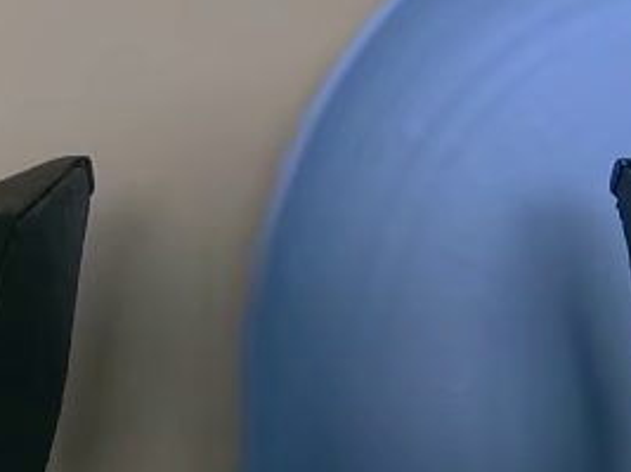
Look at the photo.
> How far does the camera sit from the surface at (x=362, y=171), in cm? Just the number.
15.7
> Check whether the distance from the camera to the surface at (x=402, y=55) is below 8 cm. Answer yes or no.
no
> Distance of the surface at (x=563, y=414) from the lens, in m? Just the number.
0.150
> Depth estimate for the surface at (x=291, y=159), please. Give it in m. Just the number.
0.145
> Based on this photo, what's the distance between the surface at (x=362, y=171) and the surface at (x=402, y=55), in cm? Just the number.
2.1
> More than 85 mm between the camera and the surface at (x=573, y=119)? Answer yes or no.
yes
